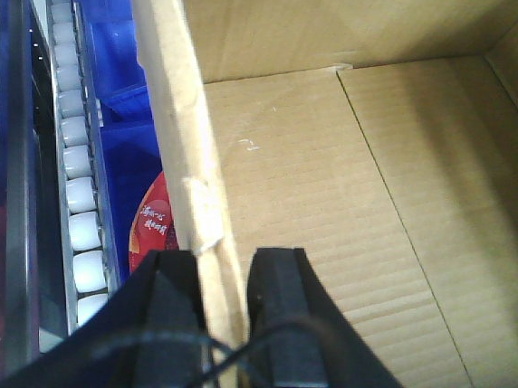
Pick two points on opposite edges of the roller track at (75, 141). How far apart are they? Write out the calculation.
True size ~ 4.3 cm
Opposite edges: (56, 143), (99, 140)
Size in pixels = sqrt((99 - 56)**2 + (143 - 140)**2) = 43 px
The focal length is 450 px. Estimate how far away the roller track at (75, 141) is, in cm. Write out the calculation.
Depth = focal length * true size / size in pixels = 450 * 4.3 / 43 = 45.0 cm
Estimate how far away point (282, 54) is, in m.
0.332
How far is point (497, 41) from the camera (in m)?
0.375
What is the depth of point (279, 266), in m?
0.100
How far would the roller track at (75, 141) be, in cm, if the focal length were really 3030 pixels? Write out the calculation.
Depth = focal length * true size / size in pixels = 3030 * 4.3 / 43 = 303.0 cm
